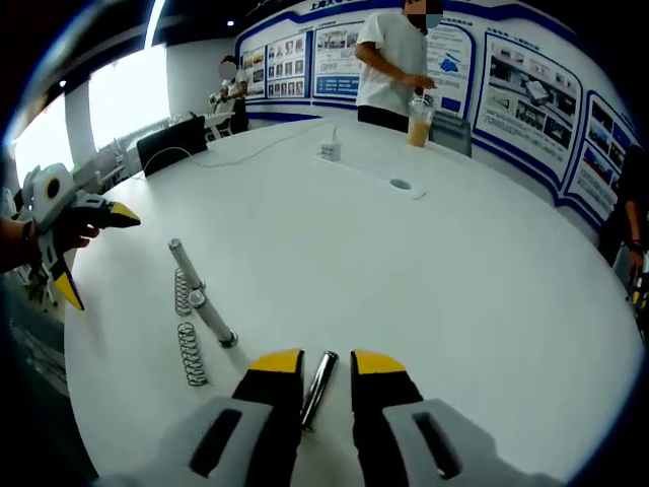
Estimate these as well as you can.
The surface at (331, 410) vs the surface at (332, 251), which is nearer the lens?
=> the surface at (331, 410)
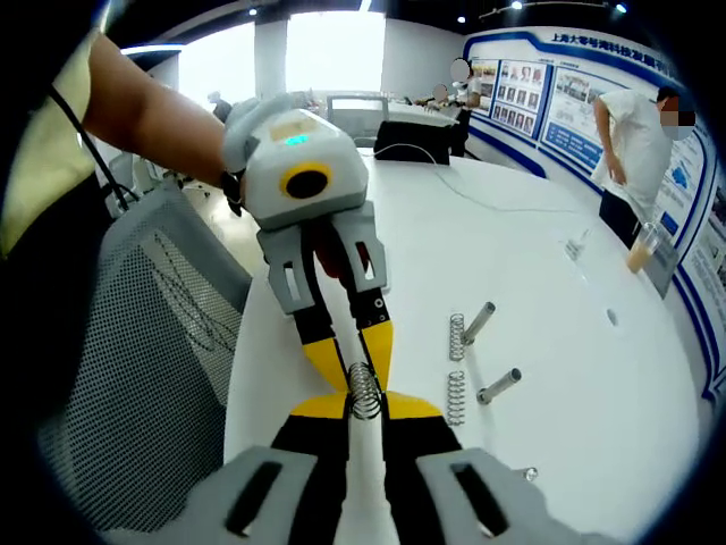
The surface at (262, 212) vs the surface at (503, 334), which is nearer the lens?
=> the surface at (262, 212)
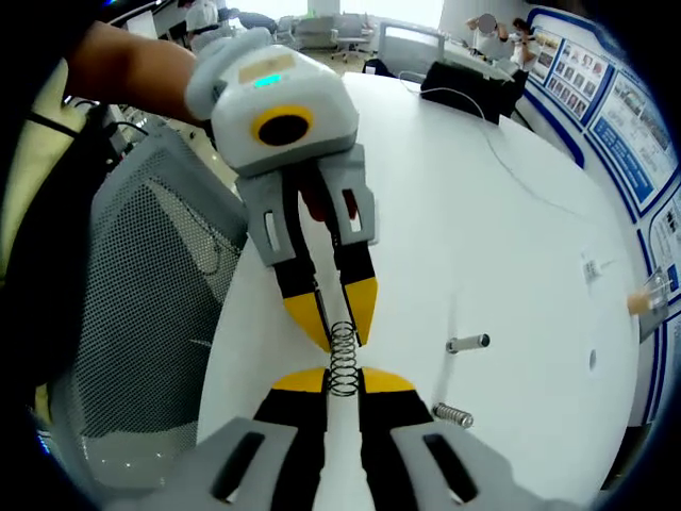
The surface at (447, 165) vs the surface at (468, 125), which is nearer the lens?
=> the surface at (447, 165)
